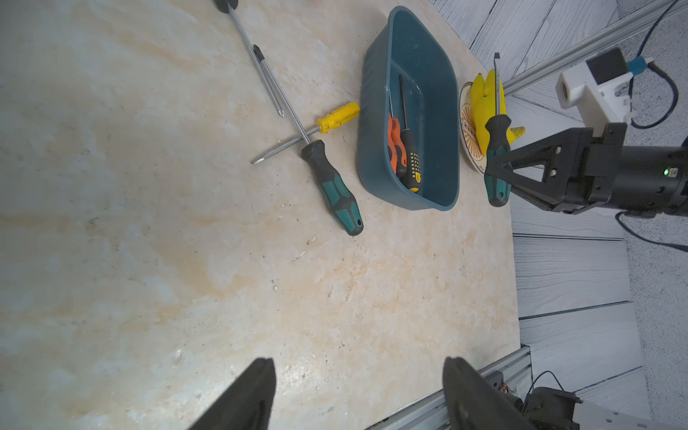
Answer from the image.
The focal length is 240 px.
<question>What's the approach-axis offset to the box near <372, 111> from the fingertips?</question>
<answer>26 centimetres.</answer>
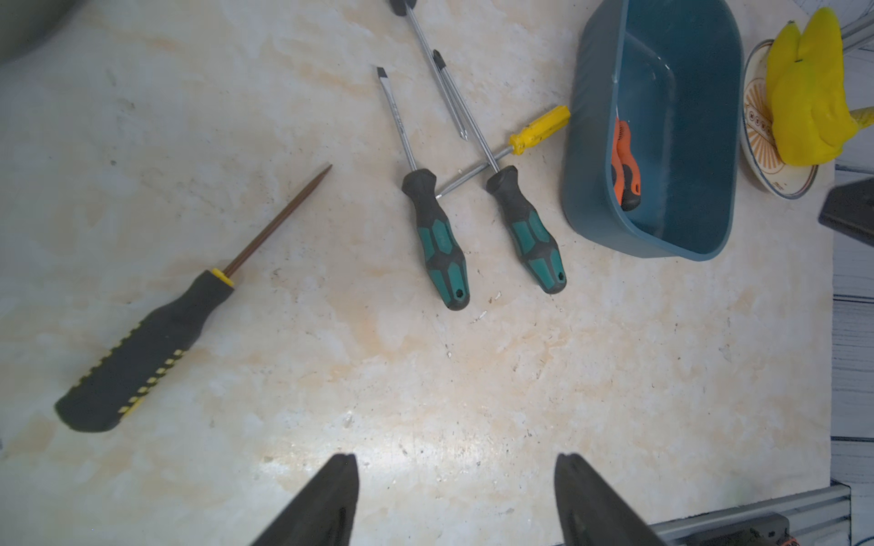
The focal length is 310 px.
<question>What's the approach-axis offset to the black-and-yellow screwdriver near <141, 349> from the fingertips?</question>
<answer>7 centimetres.</answer>
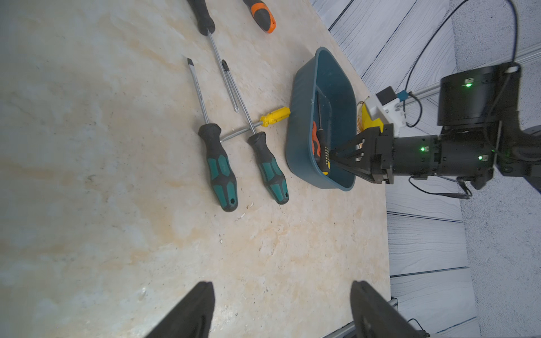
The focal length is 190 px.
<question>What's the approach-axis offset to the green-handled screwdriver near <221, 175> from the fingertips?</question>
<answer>13 centimetres.</answer>
